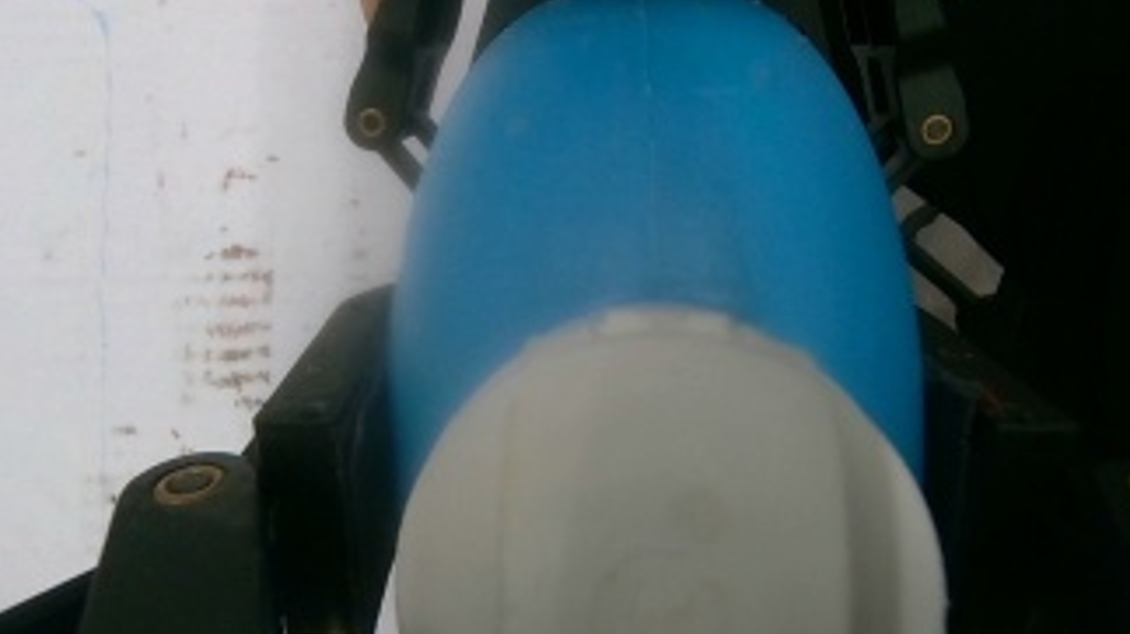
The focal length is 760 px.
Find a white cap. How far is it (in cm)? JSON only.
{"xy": [666, 551], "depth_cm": 5.1}
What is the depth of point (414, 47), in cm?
12.9
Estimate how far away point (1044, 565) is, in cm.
7.0
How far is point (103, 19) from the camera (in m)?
0.335
